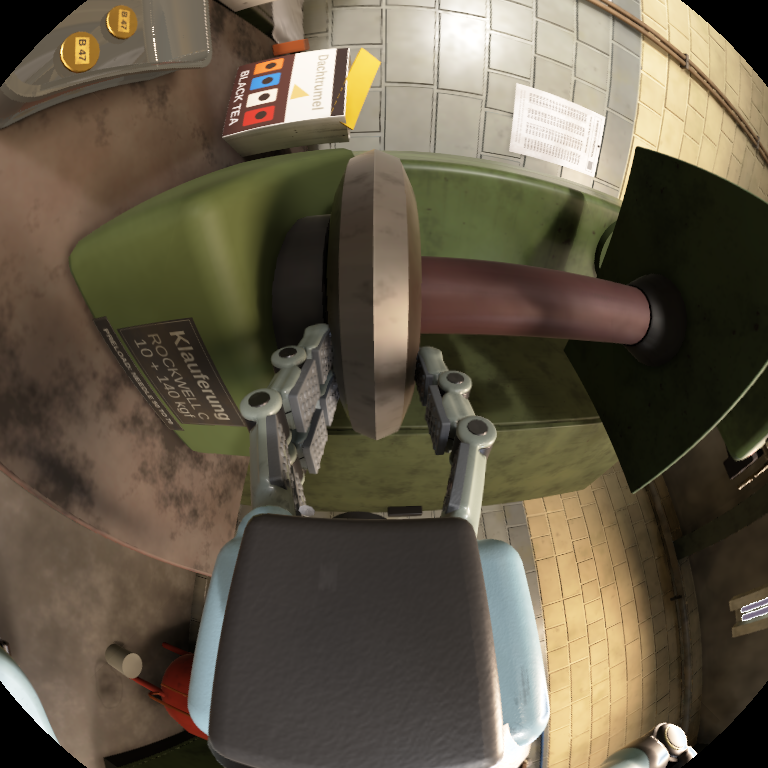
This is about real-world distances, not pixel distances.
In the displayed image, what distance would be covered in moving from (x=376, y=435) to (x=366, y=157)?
0.499ft

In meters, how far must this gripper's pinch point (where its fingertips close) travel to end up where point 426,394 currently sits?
0.030

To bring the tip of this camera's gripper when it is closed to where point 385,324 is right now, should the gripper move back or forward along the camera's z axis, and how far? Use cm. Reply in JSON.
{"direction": "back", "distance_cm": 3.1}

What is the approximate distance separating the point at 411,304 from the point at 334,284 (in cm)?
3.4

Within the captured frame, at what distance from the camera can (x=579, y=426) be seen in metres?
0.609

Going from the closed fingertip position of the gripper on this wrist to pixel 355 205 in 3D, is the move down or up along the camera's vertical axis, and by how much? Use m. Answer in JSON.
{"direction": "up", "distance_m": 0.068}

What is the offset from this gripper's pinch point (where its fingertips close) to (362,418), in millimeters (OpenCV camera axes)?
(-7, 24, 4)

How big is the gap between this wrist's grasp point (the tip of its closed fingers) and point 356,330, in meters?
0.034

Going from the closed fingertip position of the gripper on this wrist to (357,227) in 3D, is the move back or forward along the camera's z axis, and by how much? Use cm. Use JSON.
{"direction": "back", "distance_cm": 4.0}

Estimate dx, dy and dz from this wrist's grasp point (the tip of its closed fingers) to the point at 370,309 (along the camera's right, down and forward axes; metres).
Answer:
(-0.001, -0.022, -0.035)

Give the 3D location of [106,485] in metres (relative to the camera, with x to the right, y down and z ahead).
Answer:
(-0.175, 0.064, 0.117)

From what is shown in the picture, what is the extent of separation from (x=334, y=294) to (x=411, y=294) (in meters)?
0.033

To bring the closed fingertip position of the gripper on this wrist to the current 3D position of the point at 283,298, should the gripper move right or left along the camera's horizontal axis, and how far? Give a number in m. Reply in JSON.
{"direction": "left", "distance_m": 0.051}

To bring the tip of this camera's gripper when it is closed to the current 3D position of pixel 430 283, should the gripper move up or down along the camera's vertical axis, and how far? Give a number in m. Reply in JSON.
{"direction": "up", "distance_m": 0.058}

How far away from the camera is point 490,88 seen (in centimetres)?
42.3

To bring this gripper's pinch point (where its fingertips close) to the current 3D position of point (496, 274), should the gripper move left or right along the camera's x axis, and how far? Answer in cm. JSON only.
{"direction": "right", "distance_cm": 8.2}

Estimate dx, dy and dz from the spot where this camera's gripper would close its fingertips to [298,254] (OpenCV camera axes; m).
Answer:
(-0.043, -0.065, 0.001)

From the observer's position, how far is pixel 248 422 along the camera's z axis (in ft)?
0.289

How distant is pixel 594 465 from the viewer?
2.682 feet

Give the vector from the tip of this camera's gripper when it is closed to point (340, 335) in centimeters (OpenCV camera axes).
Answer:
(-1.4, -1.4, -2.6)
